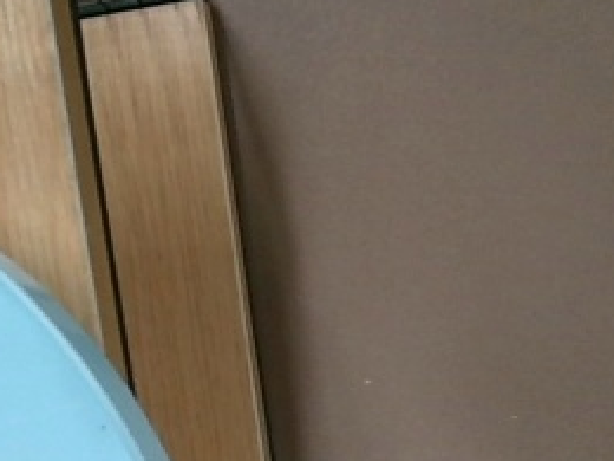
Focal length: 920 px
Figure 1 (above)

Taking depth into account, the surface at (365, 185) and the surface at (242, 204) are 4.7 centimetres apart.
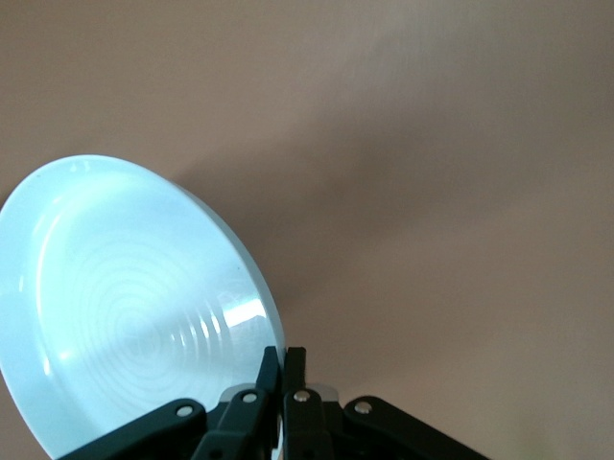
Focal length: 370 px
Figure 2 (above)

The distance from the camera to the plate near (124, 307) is 16.5 centimetres.
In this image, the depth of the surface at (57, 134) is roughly 39.3 centimetres.
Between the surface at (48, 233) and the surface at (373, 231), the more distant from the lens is the surface at (373, 231).
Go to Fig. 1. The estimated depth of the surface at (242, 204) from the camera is 35.1 centimetres.
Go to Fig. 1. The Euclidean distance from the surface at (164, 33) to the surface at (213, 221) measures 6.8 centimetres.
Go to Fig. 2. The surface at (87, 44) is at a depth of 35.8 centimetres.
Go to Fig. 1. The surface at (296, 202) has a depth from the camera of 35.1 centimetres.
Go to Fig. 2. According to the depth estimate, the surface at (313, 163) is 36.9 centimetres from the camera.
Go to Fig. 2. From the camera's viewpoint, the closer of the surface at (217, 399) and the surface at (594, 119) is the surface at (217, 399).
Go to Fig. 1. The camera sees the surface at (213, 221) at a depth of 33.6 centimetres.
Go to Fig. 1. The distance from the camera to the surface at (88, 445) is 17.4 centimetres.
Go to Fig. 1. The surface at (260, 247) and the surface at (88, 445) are 18.3 centimetres apart.
